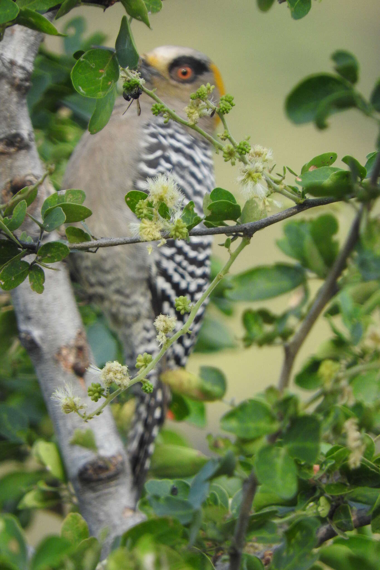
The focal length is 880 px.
The distance from the camera to the tree branch at (204, 231) comes out to 14.3 inches.
In camera coordinates, the white fluffy flower at (112, 374) has a depth of 14.0 inches.
The leaf with hole at (95, 73) lies at roughly 15.2 inches from the camera.
The scene depth at the surface at (4, 191) is 20.1 inches.
The surface at (375, 267) lies at roughly 13.9 inches from the camera.
In camera coordinates, the surface at (1, 6) has a depth of 15.0 inches.
From where the picture was taken, the surface at (21, 162) is about 20.2 inches away.
